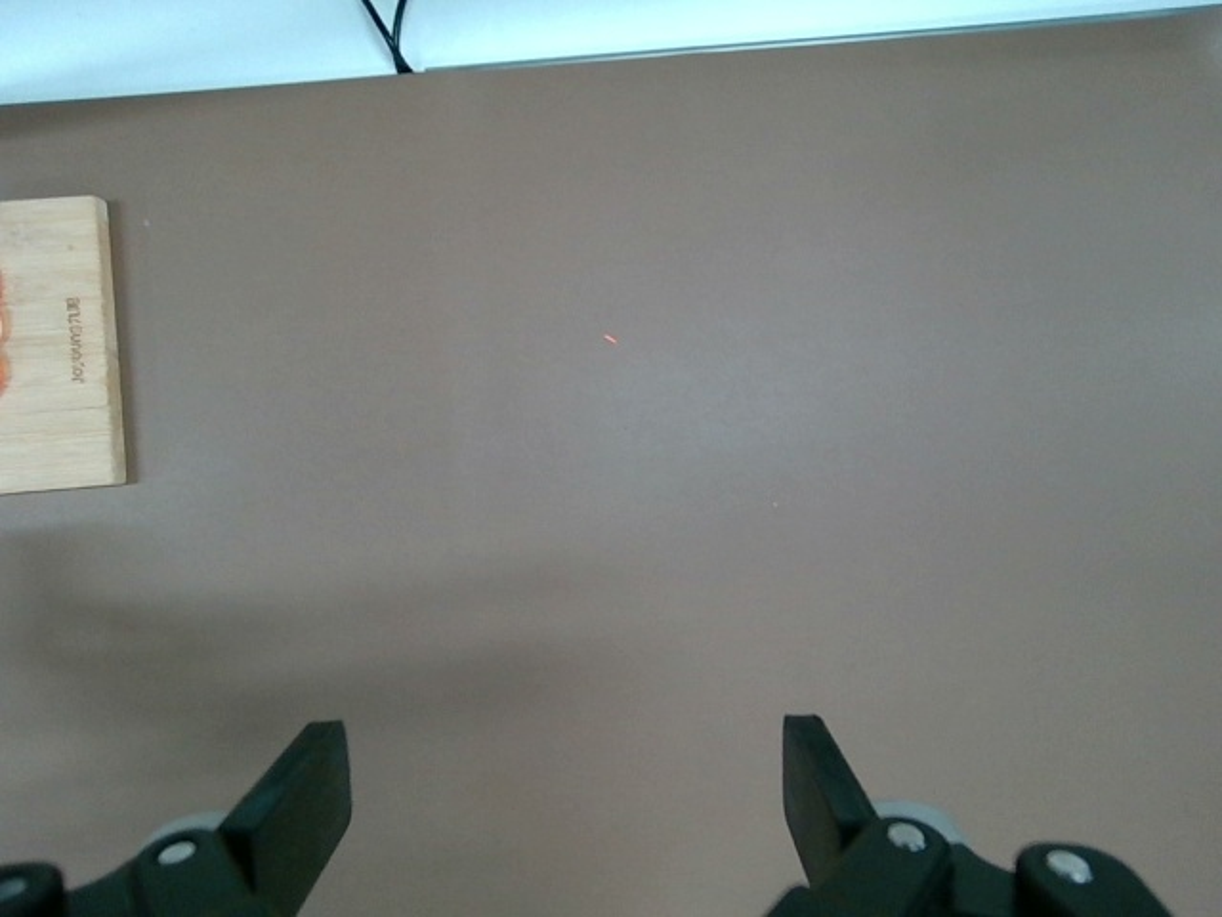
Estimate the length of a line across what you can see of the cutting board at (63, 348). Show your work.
Actual size: about 23.5 cm
Edges: (63, 199), (63, 488)
Size in the image = 488 - 199 = 289 px
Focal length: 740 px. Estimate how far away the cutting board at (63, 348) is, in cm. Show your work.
Depth = focal length * actual size / size in the image = 740 * 23.5 / 289 = 60.2 cm
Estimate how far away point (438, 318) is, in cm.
61.9
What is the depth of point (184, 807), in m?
0.611
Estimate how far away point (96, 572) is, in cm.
61.2
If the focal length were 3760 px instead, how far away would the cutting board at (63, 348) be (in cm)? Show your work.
Depth = focal length * actual size / size in the image = 3760 * 23.5 / 289 = 305.7 cm
